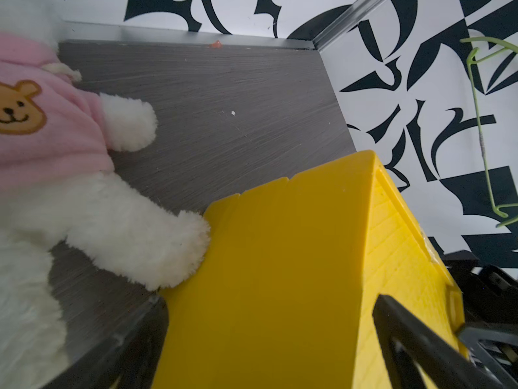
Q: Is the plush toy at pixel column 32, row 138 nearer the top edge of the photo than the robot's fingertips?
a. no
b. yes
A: b.
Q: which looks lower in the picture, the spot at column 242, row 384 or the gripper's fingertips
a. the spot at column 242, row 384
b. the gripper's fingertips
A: a.
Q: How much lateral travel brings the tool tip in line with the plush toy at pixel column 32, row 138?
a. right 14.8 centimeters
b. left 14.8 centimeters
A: b.
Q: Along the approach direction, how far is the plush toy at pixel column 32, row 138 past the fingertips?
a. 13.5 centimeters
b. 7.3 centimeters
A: b.
